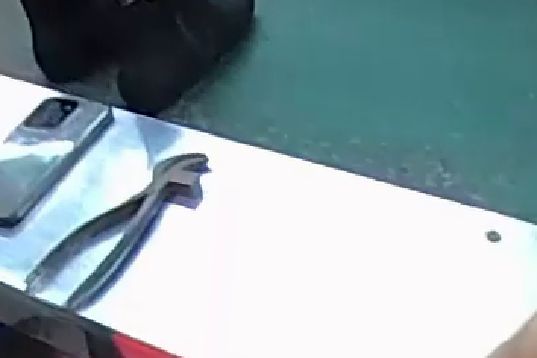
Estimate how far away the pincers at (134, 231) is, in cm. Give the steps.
Edge pixels: (37, 293), (185, 153)
Actual size ≈ 16.8 cm
Size in pixels = √((185 - 37)² + (293 - 153)²) = 204 px
Focal length ≈ 860 px
Depth = focal length · actual size / size in pixels = 860 · 16.8 / 204 = 70.8 cm
